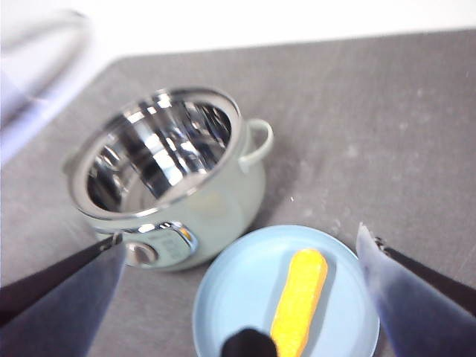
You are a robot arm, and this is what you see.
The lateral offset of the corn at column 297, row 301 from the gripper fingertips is 2.2in to the right.
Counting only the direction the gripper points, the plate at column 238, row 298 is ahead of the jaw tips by 8.0in.
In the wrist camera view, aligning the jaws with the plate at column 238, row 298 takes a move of 0.2in to the left and 8.1in down.
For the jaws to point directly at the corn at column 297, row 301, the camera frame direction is down.
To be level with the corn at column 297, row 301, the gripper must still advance 6.2in.
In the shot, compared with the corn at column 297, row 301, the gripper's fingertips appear higher.
